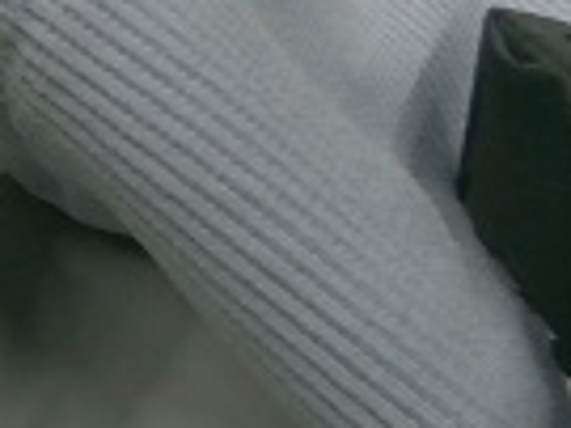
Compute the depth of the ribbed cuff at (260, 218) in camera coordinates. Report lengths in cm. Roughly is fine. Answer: 8 cm
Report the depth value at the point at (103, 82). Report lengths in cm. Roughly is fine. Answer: 8 cm
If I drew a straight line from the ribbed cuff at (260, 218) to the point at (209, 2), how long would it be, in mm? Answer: 19 mm
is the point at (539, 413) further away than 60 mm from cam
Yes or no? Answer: yes
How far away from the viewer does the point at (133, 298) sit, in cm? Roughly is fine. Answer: 11 cm
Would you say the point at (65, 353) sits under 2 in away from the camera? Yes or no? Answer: no
